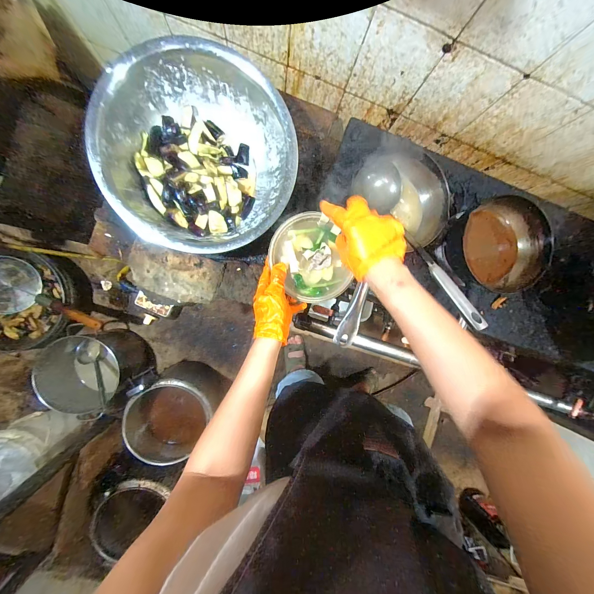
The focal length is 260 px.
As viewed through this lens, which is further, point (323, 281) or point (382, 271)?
point (323, 281)

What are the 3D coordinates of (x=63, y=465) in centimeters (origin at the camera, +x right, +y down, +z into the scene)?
(-92.4, 66.7, 102.9)

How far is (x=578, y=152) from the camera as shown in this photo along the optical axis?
2.034 feet

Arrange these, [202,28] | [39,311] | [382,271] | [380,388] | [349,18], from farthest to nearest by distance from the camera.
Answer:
[380,388] → [39,311] → [202,28] → [349,18] → [382,271]

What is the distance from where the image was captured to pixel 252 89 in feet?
1.788

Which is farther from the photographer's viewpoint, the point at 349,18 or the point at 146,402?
the point at 146,402

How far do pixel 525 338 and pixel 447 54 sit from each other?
673mm

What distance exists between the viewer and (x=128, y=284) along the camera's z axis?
0.705 m

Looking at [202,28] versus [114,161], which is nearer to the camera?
[114,161]

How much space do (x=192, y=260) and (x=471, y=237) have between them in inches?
26.93

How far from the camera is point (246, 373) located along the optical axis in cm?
40.0

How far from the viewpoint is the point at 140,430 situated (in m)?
1.166

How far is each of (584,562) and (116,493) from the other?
1574 millimetres

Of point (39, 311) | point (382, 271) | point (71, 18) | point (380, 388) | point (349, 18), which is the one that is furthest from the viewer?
point (380, 388)

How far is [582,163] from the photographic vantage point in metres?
0.654

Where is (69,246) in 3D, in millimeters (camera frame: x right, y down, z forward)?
(-1253, -279, 1434)

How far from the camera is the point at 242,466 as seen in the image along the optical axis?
35.9 cm

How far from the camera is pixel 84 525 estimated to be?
3.542 feet

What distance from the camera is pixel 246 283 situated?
2.263 ft

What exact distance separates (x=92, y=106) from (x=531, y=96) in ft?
2.794

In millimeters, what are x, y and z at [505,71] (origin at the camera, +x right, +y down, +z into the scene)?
(391, -422, 486)

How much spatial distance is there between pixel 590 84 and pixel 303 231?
565 millimetres

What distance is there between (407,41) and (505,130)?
32.3 centimetres
